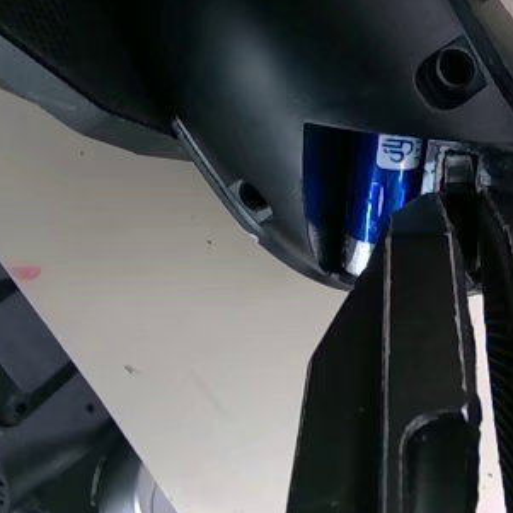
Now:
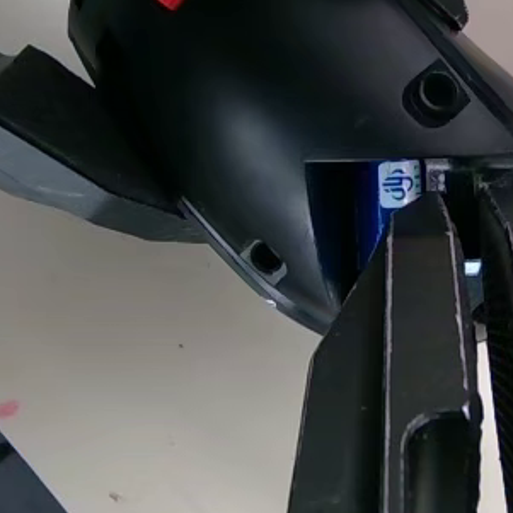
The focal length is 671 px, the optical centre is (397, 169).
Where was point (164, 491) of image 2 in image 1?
[177, 372]
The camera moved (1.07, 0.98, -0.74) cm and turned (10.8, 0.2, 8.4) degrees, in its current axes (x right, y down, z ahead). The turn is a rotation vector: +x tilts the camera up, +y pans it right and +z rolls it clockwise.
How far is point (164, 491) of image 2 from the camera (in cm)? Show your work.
In image 1: (177, 372)
Lens distortion: small
With the camera's turn undone = (177, 372) rotated by (-10.8, -0.2, -8.4) degrees = (200, 554)
Parallax in y = 554 - 491 = 63 px
Pixels from centre = 554 - 169 = 385 px
Depth = (focal length · move down - pixels from centre · move ahead) / parallax = (671 · 0.98 - 385 · (-0.74)) / 63 = (657.58 - (-284.9)) / 63 = 942.48 / 63 = 15.0 cm
